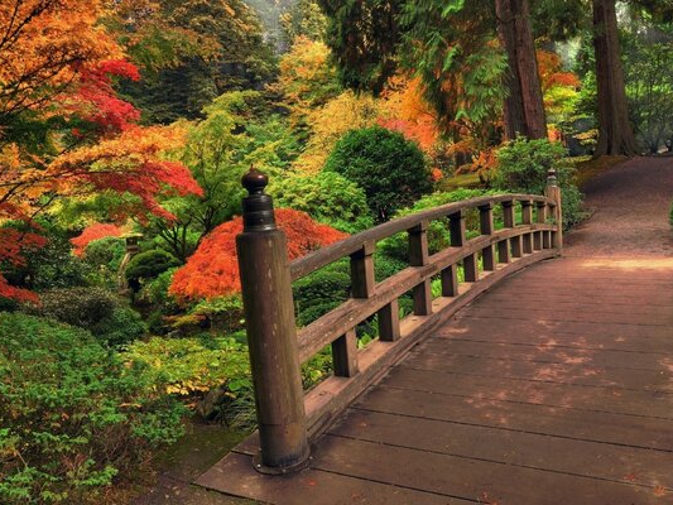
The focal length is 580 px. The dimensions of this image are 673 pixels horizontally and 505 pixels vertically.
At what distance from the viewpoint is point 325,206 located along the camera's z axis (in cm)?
1201

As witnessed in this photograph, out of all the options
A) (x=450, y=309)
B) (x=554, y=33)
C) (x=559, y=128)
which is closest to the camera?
(x=450, y=309)

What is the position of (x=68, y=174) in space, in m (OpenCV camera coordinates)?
(-2.61, -0.76, 5.69)

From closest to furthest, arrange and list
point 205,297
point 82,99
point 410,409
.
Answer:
1. point 410,409
2. point 82,99
3. point 205,297

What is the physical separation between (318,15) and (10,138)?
2838cm

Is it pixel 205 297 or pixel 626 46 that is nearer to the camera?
pixel 205 297

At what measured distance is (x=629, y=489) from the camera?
221 cm

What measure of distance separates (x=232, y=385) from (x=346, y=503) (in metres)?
1.53

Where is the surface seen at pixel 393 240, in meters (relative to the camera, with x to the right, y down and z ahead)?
(0.96, -0.20, 9.77)

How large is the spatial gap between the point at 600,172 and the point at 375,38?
8.53 metres

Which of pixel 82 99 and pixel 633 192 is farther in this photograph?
pixel 633 192

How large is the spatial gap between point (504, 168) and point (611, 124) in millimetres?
9324

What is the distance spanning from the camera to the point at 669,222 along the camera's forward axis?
12.0 meters

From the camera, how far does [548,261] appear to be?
832 centimetres

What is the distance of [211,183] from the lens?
10711mm

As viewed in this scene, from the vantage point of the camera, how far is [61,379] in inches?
104

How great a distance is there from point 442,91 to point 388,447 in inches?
500

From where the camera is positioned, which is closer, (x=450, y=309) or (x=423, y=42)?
(x=450, y=309)

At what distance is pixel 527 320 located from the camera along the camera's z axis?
4569mm

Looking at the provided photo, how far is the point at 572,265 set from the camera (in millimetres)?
7509

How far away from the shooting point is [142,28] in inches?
618

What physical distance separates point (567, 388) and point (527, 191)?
33.3 ft

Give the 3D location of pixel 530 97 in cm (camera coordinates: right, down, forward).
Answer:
(464, -369, 1371)
